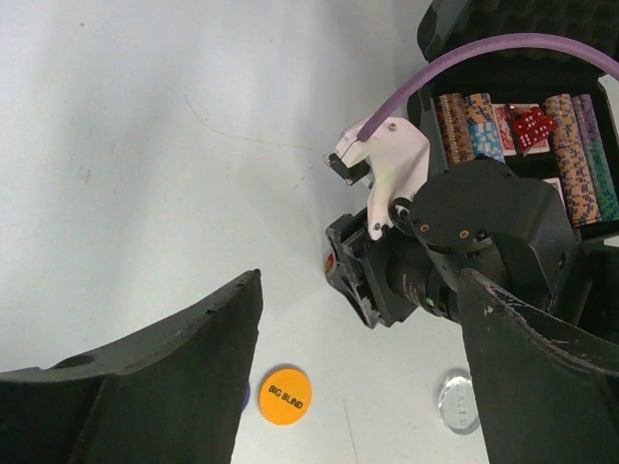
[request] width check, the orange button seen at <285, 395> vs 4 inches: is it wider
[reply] No
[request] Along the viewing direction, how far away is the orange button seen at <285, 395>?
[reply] About 14.8 inches from the camera.
